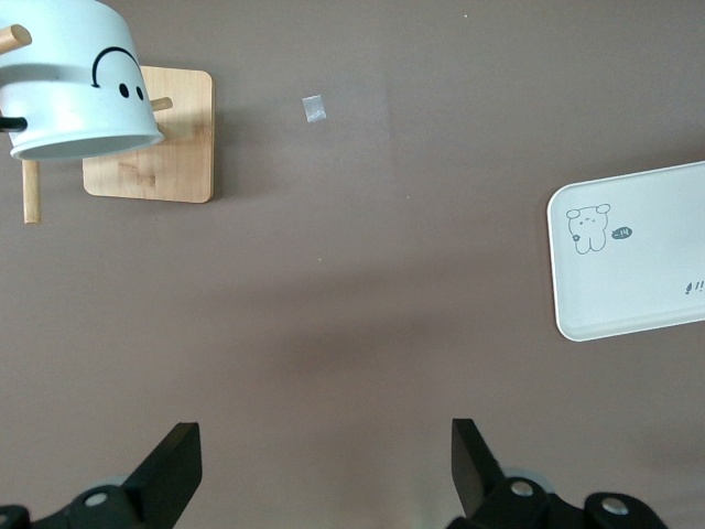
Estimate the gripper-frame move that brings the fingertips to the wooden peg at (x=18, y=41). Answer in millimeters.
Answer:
left by 158 millimeters / up by 171 millimeters / forward by 63 millimeters
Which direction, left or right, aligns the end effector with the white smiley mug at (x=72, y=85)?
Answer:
left
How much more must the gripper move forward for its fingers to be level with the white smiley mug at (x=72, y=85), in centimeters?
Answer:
11.0 centimeters
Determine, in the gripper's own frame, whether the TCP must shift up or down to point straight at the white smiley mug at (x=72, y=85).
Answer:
up
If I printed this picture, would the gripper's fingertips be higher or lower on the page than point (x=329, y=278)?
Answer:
lower
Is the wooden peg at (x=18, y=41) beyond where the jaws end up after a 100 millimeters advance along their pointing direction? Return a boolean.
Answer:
false
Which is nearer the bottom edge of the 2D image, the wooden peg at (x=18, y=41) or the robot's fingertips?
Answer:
the robot's fingertips
